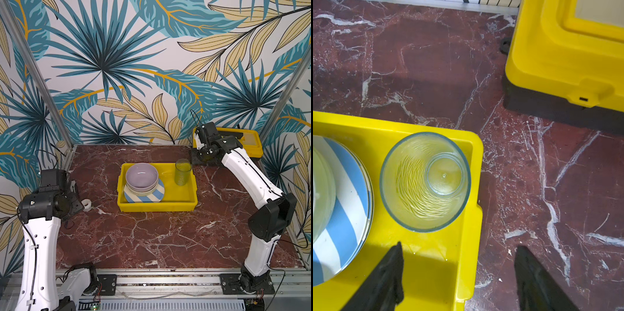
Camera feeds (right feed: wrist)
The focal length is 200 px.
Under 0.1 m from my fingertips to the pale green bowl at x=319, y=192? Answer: no
